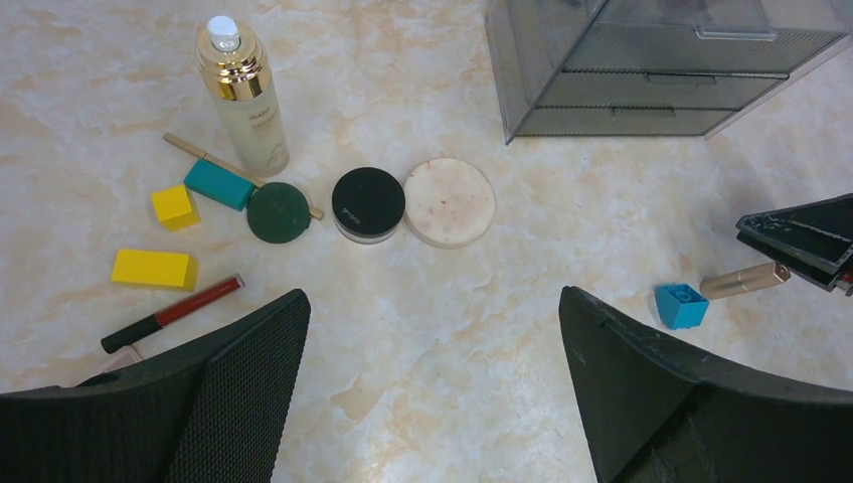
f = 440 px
Operator: If the camera photo were rotated 180 degrees, which side of the longer yellow block at column 143, row 269 would the dark green disc appear on: right or left?
(a) left (b) right
Robot: a
Operator: Is the strip of image to the left of the longer yellow block at column 143, row 269 wider than the strip to its right?
(a) yes (b) no
Robot: b
Operator: If the centre marker had to be moved to sit on the dark green disc, should the marker go left or right?
(a) left (b) right
Robot: a
Operator: If you index the photo as a matrix with rows counted from the top, does the small blue cube at column 682, row 306 sit in an earlier row than the dark green disc?
(a) no (b) yes
Robot: a
Operator: In a top-bottom mirrored copy of this photo, which side shows the tan tube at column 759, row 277, left or right?
(a) right (b) left
Robot: a
